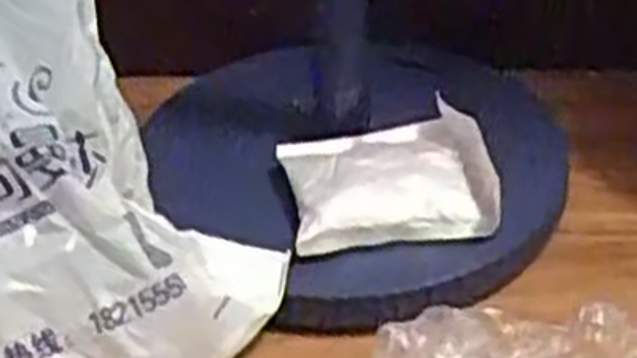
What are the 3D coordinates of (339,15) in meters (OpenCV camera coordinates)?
(0.015, -0.118, 0.839)

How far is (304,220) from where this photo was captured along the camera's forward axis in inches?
28.65

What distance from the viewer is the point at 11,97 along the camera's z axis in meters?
0.652

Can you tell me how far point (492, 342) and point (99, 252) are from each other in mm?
224

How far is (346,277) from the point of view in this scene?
732 millimetres

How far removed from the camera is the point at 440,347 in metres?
0.650

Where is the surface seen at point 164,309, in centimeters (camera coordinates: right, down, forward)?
(-8.6, 7.3, 65.7)

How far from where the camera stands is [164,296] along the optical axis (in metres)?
0.655

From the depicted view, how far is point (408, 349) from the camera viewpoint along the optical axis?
62.2cm

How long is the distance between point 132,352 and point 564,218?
31.8 cm

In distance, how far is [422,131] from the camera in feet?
2.616

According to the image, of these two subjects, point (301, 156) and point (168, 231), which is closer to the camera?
point (168, 231)

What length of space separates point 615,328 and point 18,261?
0.334 m

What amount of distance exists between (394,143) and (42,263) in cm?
26.2

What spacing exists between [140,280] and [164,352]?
4.4cm

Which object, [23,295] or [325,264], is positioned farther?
[325,264]

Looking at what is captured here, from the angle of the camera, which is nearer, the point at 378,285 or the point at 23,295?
the point at 23,295

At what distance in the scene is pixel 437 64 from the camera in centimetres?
86.8

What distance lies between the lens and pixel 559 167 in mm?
824

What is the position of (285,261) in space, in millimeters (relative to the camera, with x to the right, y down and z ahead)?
(-20, 51, 725)

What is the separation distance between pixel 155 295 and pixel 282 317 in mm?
103
